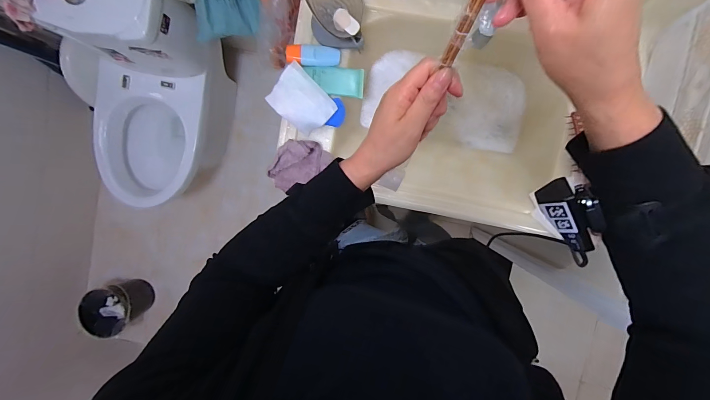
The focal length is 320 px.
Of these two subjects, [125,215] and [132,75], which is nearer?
[132,75]

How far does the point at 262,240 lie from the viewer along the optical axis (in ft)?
1.274

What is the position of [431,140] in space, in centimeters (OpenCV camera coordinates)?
(19.9, -15.5, 81.8)

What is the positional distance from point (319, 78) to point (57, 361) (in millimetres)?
1568

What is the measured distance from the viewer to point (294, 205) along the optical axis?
38.5cm

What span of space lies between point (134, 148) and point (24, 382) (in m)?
0.971

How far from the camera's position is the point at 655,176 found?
0.793ft

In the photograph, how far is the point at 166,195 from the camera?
3.852 ft

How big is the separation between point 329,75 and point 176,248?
4.676 ft

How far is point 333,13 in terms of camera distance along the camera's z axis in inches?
24.35

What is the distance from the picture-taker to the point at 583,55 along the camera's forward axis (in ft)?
0.671

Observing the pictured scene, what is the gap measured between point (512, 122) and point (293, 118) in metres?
0.515

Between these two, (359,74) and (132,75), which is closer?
(359,74)

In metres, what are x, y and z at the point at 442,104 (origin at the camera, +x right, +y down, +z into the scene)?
(0.086, -0.095, 0.312)

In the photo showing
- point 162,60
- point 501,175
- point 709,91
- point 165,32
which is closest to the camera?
point 709,91

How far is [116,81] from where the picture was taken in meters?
1.121

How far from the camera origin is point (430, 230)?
1085mm

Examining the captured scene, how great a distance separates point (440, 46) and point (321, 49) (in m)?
0.306

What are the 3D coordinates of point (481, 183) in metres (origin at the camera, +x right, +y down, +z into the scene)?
(0.287, -0.037, 0.719)

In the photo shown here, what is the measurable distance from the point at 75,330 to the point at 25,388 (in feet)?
0.748

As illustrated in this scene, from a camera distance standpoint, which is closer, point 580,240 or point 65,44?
point 580,240

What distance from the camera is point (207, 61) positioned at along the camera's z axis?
1.111m

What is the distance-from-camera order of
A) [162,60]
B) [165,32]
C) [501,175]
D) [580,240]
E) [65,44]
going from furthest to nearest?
[65,44] > [162,60] > [165,32] > [501,175] > [580,240]
